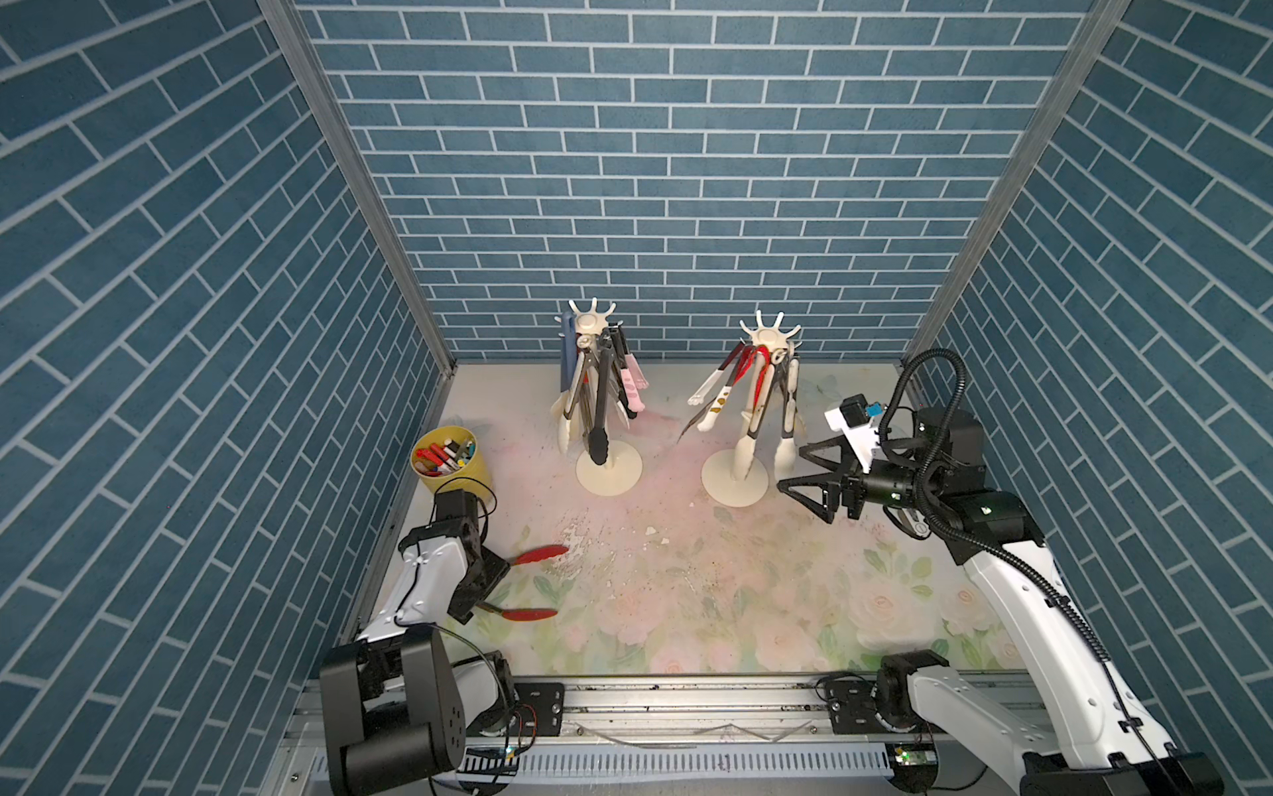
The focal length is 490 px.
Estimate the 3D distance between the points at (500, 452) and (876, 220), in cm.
91.8
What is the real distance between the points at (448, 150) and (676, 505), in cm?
78.4
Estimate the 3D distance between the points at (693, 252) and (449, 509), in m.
0.685
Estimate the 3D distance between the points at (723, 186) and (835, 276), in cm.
33.5
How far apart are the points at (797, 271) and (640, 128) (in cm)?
45.5
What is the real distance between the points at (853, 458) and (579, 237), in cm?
69.9
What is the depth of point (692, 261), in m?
1.051
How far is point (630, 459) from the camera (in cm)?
104.8
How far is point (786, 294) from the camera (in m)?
1.117
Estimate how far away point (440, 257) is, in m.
1.034
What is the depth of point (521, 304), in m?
1.122
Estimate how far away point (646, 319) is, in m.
1.179
